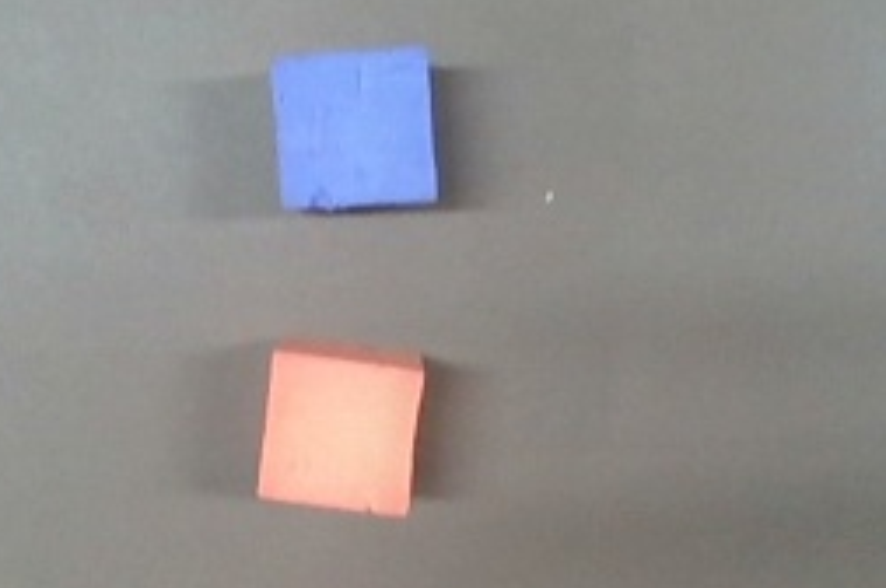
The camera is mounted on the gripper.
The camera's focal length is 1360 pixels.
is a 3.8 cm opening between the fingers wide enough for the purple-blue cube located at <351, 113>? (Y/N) N
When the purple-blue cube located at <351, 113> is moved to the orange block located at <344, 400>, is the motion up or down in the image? down
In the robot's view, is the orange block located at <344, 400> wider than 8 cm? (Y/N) N
